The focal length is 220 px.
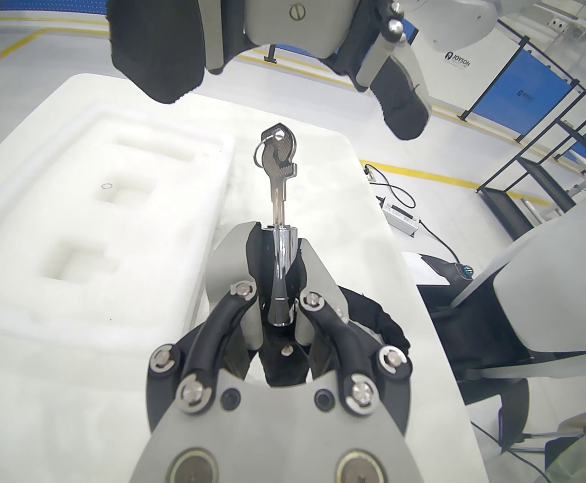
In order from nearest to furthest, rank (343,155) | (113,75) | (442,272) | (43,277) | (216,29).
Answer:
(216,29)
(43,277)
(343,155)
(442,272)
(113,75)

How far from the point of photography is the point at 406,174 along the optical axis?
1733mm

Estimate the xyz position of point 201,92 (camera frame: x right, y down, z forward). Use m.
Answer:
(-0.614, -1.201, 1.660)

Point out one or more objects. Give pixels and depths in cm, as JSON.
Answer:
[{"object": "shiny metal lock cylinder", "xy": [279, 275], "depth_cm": 10.5}, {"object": "white foam tray", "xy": [68, 228], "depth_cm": 19.2}, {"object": "key", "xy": [277, 157], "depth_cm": 11.9}]

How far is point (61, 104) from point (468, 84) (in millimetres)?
4170

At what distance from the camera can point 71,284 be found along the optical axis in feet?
0.549

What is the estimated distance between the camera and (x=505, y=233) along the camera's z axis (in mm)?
1696

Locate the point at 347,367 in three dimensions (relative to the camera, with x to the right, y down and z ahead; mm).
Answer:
(19, 35, 62)

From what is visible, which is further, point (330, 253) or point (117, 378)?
point (330, 253)

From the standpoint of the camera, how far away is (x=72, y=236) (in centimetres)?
19.0

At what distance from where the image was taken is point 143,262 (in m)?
0.195

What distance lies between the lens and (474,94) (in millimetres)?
2777

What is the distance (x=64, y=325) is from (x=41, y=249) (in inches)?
3.14

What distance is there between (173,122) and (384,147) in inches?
80.41

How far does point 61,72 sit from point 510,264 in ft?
8.373

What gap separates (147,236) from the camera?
0.211 metres

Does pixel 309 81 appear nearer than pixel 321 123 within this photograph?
No

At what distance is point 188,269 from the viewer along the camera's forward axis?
199mm
